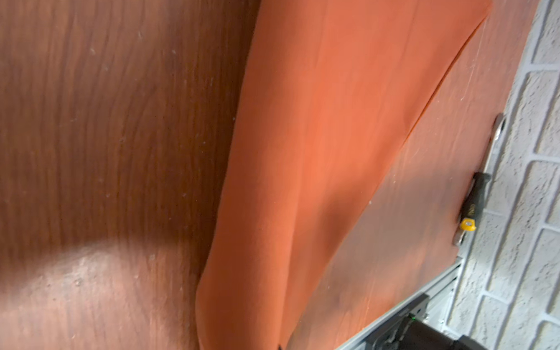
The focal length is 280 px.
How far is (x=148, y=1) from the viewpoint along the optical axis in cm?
10.8

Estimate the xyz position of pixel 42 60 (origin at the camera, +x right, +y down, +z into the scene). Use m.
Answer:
(-0.079, -0.036, 0.088)

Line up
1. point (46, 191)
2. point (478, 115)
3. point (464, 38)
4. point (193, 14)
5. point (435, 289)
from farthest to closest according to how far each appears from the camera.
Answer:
point (435, 289) > point (478, 115) > point (464, 38) > point (193, 14) > point (46, 191)

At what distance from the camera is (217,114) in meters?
0.139

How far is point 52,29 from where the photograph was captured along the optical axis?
0.291ft

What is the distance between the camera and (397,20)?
8.02 inches

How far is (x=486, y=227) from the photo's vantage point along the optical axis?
2.043ft

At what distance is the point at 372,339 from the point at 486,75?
0.377 meters

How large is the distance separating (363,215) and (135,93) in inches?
8.72

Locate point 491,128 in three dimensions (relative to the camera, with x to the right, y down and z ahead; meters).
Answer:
(0.363, -0.074, 0.535)

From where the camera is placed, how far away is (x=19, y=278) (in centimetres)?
9.3

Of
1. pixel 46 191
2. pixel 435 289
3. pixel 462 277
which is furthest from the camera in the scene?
pixel 462 277

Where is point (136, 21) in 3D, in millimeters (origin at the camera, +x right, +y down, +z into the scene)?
(-55, -55, 106)

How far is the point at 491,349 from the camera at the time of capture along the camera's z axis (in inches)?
24.39

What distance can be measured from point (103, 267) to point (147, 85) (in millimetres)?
76

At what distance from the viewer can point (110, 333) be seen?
122 mm

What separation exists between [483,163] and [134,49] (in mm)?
607

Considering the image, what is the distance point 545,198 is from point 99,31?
72.3 cm

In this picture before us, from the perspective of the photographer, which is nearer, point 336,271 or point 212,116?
point 212,116

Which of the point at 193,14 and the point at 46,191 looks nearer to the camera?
the point at 46,191

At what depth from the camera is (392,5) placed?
19.2cm

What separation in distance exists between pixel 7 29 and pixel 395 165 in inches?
11.62
